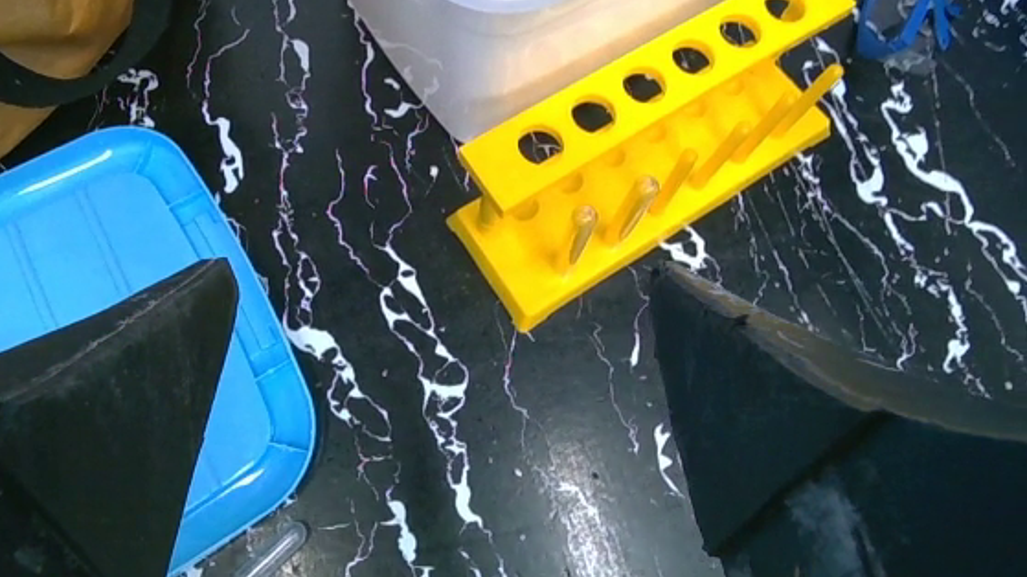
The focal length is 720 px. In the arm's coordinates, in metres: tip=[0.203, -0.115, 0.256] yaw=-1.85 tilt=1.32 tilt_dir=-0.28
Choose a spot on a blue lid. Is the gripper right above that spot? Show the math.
Blue lid: pixel (50, 241)
Spot straight below the gripper: (433, 428)
Offset right in the picture ≈ -0.220 m
Offset up in the picture ≈ 0.095 m
Picture right, in the arm's axes = (cos(yaw), sin(yaw)) = (cos(-1.85), sin(-1.85)) = (-0.276, -0.961)
Picture up, in the arm's axes = (-sin(yaw), cos(yaw)) = (0.961, -0.276)
Move = offset right * picture right + offset up * picture up = -0.220 * (-0.276, -0.961) + 0.095 * (0.961, -0.276) = (0.152, 0.185) m
Goal = tip + move = (0.203, -0.115) + (0.152, 0.185) = (0.355, 0.070) m
Length of the move = sqrt(0.152^2 + 0.185^2) = 0.239 m
Lined up (within 0.02 m)? 0.239 >= 0.02, so no
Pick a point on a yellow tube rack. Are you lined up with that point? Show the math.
Yellow tube rack: pixel (647, 184)
Spot straight below the gripper: (433, 428)
Offset right in the picture ≈ 0.098 m
Offset up in the picture ≈ 0.099 m
Picture right, in the arm's axes = (cos(yaw), sin(yaw)) = (cos(-1.85), sin(-1.85)) = (-0.276, -0.961)
Picture up, in the arm's axes = (-sin(yaw), cos(yaw)) = (0.961, -0.276)
Move = offset right * picture right + offset up * picture up = 0.098 * (-0.276, -0.961) + 0.099 * (0.961, -0.276) = (0.068, -0.122) m
Goal = tip + move = (0.203, -0.115) + (0.068, -0.122) = (0.271, -0.237) m
Length of the move = sqrt(0.068^2 + (-0.122)^2) = 0.140 m
Lined up (within 0.02 m)? 0.140 >= 0.02, so no
